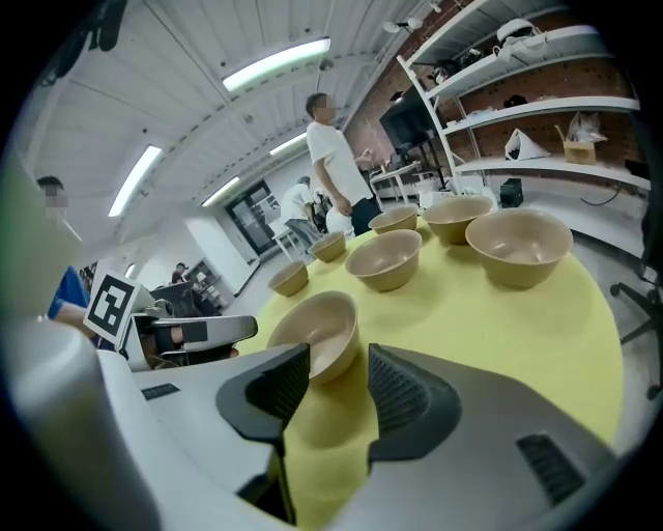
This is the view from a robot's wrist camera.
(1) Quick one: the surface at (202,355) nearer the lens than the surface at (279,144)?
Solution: yes
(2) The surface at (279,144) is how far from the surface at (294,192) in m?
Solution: A straight line from the surface at (294,192) to the surface at (279,144) would be 2.71m long.
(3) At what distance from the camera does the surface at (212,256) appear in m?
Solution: Relative to the camera, the surface at (212,256) sits at a depth of 3.45m.
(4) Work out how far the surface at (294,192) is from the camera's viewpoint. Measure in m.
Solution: Seen from the camera, the surface at (294,192) lies at a depth of 1.96m.
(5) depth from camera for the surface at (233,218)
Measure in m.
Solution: Judging by eye, the surface at (233,218) is 4.79m from the camera.
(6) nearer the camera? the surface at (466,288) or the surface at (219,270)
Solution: Between the surface at (466,288) and the surface at (219,270), the lens is nearest to the surface at (466,288).
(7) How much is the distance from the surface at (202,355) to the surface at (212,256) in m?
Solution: The distance from the surface at (202,355) to the surface at (212,256) is 4.50m.
